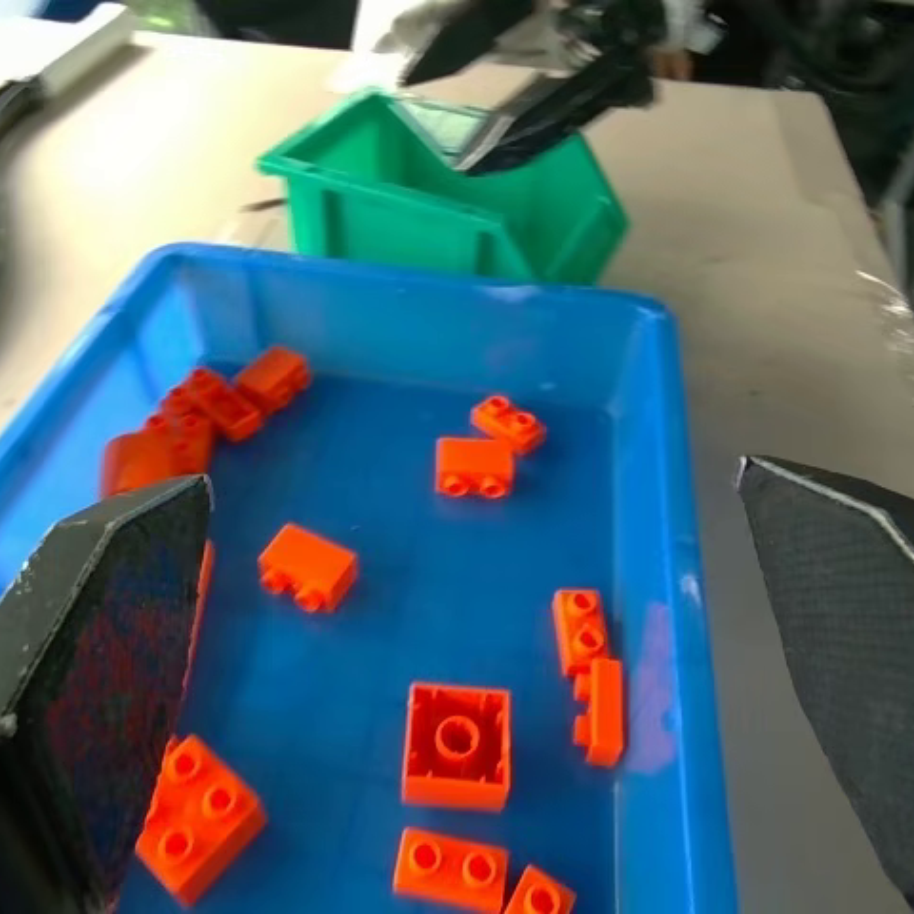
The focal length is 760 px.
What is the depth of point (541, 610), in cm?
27.0
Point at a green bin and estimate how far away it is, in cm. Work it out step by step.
Position in the image: (372, 210)
Endpoints: (257, 162), (620, 206)
Span in the image = √((620 - 257)² + (206 - 162)²) = 366 px
Actual span ≈ 18.1 cm
Distance from the camera = focal length × actual span / span in the image = 760 × 18.1 / 366 = 37.6 cm
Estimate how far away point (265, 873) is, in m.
0.21
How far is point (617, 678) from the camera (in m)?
0.23
